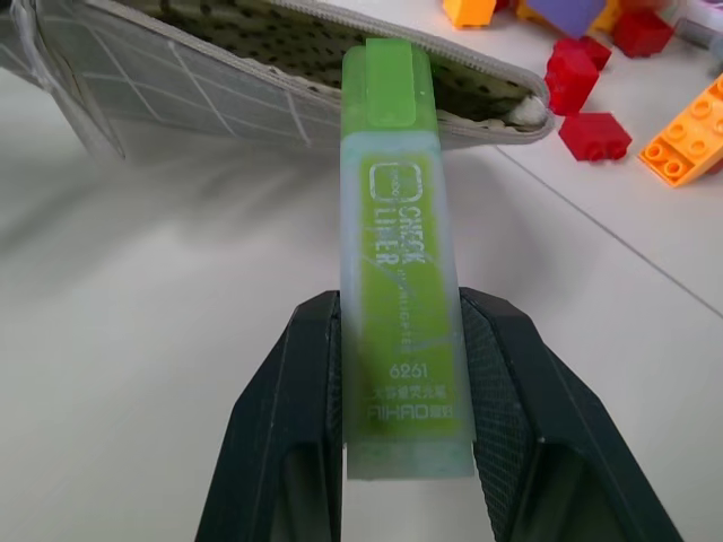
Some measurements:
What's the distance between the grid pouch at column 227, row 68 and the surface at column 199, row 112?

Approx. 5.2 centimetres.

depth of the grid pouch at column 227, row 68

Approx. 13.1 centimetres.

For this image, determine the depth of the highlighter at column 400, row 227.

Approx. 9.3 centimetres.

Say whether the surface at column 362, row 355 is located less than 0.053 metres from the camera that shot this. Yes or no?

No.

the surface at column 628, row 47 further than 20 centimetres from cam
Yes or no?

Yes.

